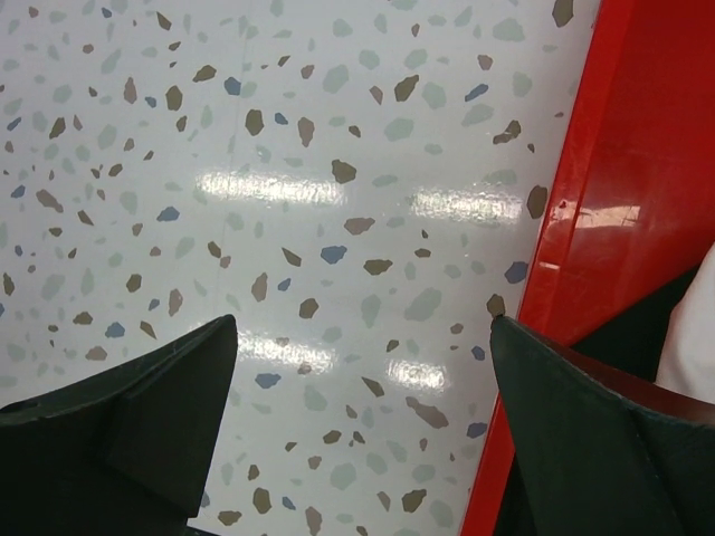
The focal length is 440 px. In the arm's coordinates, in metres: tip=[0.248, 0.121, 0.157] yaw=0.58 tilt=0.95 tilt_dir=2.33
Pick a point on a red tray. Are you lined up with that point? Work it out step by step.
Red tray: pixel (629, 220)
Going straight down, the gripper lands at: (419, 313)
Offset right in the picture ≈ 0.125 m
Offset up in the picture ≈ 0.054 m
Picture right, in the arm's axes = (cos(yaw), sin(yaw)) = (cos(0.58), sin(0.58)) = (0.836, 0.548)
Picture up, in the arm's axes = (-sin(yaw), cos(yaw)) = (-0.548, 0.836)
Move = offset right × picture right + offset up × picture up = 0.125 × (0.836, 0.548) + 0.054 × (-0.548, 0.836) = (0.075, 0.114) m
Target = tip + move = (0.248, 0.121) + (0.075, 0.114) = (0.323, 0.235) m
Distance to move = √(0.075² + 0.114²) = 0.136 m
Lined up (within 0.02 m)? 0.136 ≥ 0.02, so no
